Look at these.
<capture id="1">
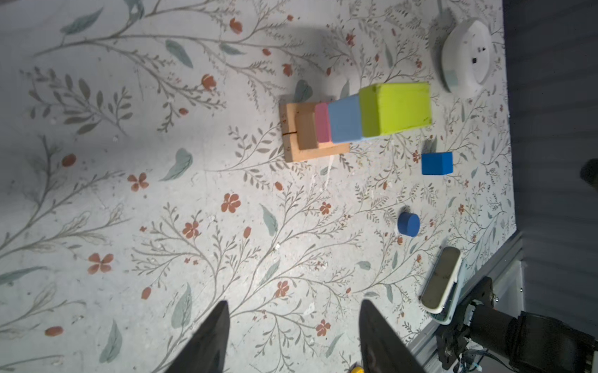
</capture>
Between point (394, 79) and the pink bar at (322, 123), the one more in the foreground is the pink bar at (322, 123).
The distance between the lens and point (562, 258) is 56.6 cm.
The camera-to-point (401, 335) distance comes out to 34.9 cm.
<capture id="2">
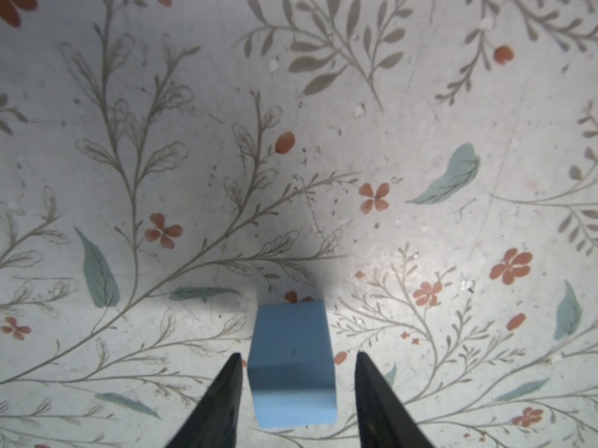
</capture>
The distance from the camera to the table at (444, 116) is 8.8 cm.
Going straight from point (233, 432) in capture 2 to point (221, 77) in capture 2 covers 10.9 cm.
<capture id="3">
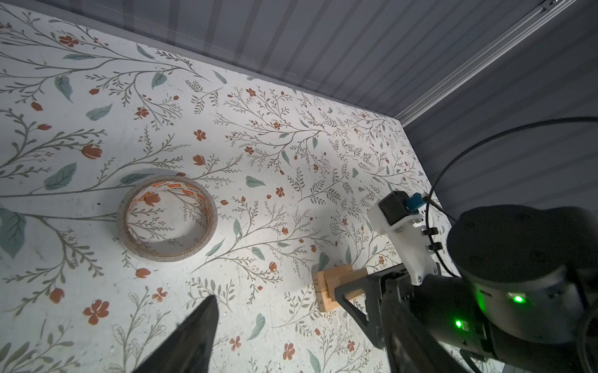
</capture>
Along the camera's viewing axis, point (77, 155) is 21.6 cm out.
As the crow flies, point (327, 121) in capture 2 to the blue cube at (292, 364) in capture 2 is 7.9 cm.
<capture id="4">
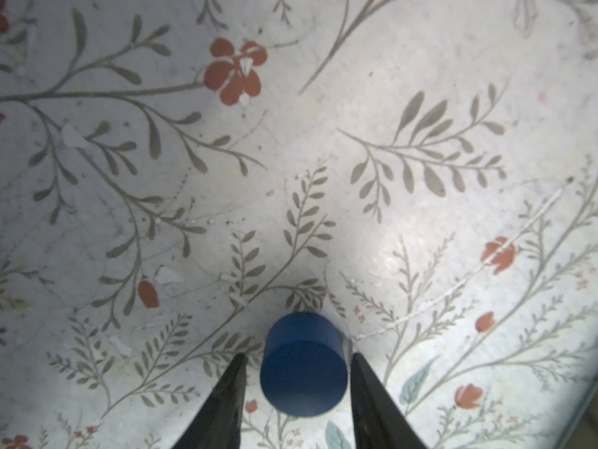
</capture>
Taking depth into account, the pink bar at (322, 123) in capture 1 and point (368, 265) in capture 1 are 19.5 cm apart.
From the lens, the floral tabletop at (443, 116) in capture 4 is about 7.8 cm away.
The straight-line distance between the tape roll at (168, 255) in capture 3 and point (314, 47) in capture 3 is 45.6 cm.
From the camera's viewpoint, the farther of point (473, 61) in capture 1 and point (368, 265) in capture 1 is point (473, 61) in capture 1.
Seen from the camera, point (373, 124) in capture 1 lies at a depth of 15.0 cm.
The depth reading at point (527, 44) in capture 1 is 52.1 cm.
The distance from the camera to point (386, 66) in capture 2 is 8.2 cm.
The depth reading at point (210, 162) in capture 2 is 9.1 cm.
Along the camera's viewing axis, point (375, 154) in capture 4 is 8.1 cm out.
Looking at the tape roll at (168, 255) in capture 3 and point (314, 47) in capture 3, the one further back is point (314, 47) in capture 3.
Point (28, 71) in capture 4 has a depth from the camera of 7.8 cm.
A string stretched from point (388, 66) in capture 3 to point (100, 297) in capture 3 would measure 69.3 cm.
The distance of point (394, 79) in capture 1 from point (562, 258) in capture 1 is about 61.3 cm.
